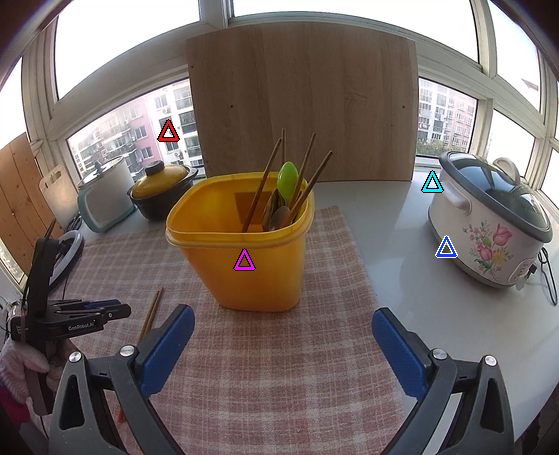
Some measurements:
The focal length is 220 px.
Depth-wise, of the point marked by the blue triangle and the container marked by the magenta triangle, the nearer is the container marked by the magenta triangle.
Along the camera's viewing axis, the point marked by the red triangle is 518 mm out.
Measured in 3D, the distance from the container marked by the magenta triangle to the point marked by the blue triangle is 325 mm.
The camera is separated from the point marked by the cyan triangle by 511 mm.
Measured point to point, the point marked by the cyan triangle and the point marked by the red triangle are 813 mm apart.
